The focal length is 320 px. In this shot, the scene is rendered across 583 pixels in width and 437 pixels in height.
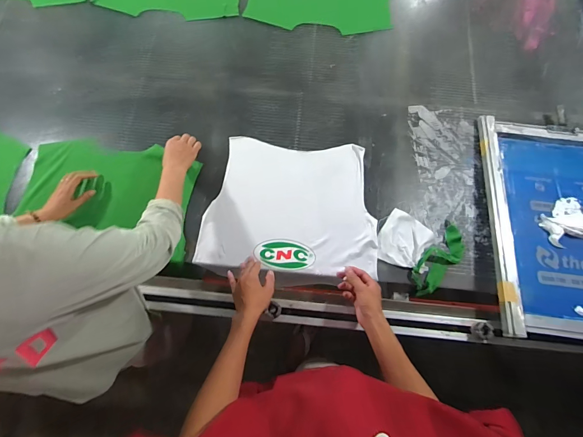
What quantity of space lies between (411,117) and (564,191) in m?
0.461

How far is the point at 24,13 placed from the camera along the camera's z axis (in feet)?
3.405

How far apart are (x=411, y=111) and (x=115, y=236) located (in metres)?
0.839

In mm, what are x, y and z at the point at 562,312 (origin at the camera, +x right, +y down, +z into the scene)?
(648, 224, 761)

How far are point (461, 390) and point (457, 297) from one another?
2.460 ft

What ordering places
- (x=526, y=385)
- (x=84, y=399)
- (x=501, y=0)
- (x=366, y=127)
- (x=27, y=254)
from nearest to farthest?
(x=27, y=254)
(x=84, y=399)
(x=366, y=127)
(x=501, y=0)
(x=526, y=385)

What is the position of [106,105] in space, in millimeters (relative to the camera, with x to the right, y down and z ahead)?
(-540, -330, 930)

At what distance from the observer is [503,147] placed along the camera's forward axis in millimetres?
900

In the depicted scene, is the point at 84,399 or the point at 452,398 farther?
the point at 452,398

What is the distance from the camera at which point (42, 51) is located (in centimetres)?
99.7

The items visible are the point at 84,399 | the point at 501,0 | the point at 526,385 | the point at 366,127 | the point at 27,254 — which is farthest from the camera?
the point at 526,385

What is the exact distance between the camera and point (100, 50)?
100.8 cm

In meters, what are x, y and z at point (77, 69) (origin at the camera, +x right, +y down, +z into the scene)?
(-0.660, -0.461, 0.983)

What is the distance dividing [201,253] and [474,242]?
0.702 m

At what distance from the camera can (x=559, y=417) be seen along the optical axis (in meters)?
1.617

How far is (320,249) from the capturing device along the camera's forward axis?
0.810 meters

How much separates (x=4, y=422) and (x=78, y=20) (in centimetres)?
159.0

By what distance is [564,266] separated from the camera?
2.630ft

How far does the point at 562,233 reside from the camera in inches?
31.95

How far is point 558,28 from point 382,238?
928 mm

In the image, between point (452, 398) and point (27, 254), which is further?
point (452, 398)

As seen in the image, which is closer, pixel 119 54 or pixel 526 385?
pixel 119 54

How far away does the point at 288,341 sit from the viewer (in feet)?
4.551
